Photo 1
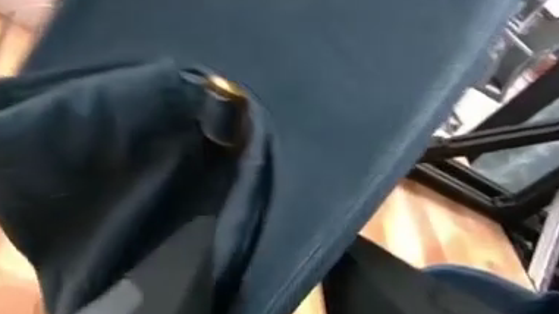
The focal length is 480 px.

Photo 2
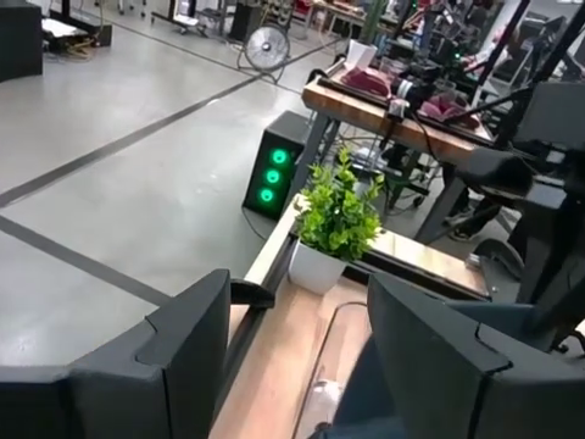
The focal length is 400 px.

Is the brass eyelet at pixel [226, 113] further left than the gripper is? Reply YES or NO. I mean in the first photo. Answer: YES
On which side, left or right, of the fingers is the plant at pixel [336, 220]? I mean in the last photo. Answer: My answer: right.
